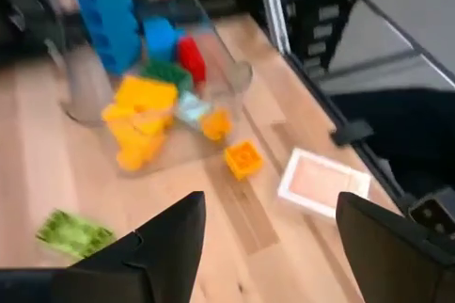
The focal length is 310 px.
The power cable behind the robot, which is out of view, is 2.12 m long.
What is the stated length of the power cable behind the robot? The power cable is stated to be 2.12 m long.
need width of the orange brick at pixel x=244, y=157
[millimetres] About 39 millimetres.
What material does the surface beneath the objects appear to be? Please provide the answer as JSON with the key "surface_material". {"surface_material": "wood"}
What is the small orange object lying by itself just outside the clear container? A toy building brick
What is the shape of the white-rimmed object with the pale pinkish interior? The white-rimmed object is rectangular.
